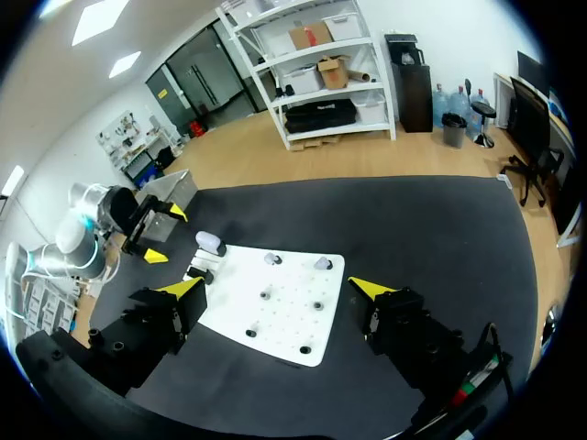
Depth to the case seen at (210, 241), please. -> It's roughly 33.3 cm from the lens.
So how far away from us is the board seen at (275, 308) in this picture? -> Depth: 25.1 cm.
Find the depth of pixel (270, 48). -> Somewhere near 134.9 cm.
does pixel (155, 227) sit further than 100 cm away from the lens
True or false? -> false
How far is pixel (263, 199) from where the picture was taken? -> I'd estimate 43.4 cm.
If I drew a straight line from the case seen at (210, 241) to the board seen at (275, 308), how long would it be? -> Approximately 16.8 cm.
